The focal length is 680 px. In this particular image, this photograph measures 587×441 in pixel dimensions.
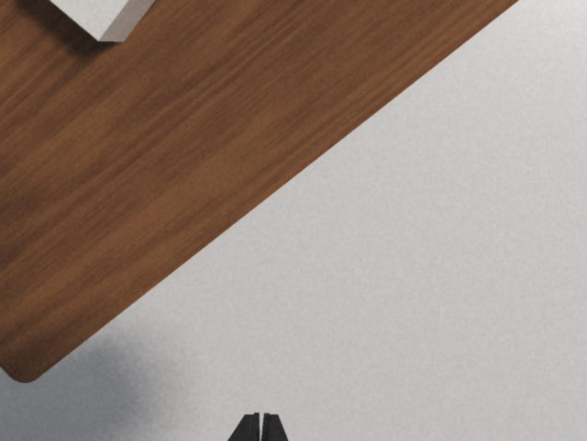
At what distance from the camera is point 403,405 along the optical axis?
0.340 meters

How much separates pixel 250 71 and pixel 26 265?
14.2cm

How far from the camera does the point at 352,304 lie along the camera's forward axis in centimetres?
32.7

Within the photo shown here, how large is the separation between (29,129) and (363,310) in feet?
0.580

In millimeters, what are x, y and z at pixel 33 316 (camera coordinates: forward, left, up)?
(332, 127, -47)

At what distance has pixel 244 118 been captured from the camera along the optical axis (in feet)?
1.001

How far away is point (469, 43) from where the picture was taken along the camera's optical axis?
0.969 ft

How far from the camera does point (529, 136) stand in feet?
1.000

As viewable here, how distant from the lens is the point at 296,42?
29.6cm

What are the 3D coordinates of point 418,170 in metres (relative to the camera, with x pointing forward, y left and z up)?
(0.310, -0.058, 0.023)

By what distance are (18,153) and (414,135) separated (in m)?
0.181

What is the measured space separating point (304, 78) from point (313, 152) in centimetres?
3.3

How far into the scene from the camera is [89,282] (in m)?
0.327

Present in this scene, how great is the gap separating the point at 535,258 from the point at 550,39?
10.0 cm

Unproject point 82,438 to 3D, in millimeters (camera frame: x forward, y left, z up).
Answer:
(349, 109, -112)

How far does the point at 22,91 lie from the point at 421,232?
7.60 inches

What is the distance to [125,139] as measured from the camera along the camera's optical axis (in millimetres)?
309

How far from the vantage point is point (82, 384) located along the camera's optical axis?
34.1 cm
